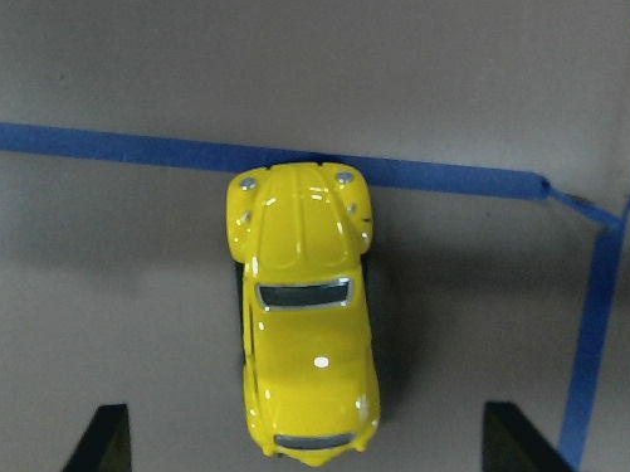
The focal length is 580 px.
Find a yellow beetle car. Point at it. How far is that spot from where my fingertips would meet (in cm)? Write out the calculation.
Where the fingertips would meet: pixel (308, 411), depth ~ 16.0 cm
Yellow beetle car: pixel (301, 215), depth ~ 18.6 cm
Ahead = object depth - fingertip depth = 18.6 - 16.0 = 2.6 cm
Right of the fingertips ~ 0.0 cm
Down from the fingertips ~ -5.3 cm
Distance = sqrt(ahead**2 + right**2 + down**2) = sqrt(2.6**2 + 0.0**2 + (-5.3)**2) = 5.9 cm
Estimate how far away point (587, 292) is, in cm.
21.2
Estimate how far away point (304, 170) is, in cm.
19.1
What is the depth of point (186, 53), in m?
0.201
